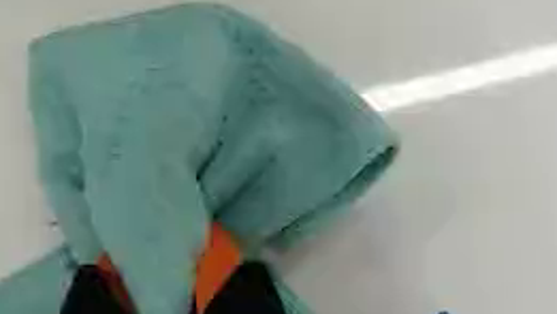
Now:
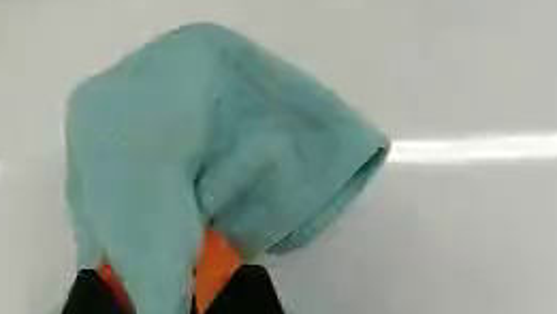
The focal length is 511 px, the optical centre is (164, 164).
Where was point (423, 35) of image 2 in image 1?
hidden
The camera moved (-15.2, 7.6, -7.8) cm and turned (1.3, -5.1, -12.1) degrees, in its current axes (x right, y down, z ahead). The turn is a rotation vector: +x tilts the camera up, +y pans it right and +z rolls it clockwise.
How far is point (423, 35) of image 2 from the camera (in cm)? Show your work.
Same point in image 1: hidden, so can't triangulate
Estimated depth ≈ 30.9 cm
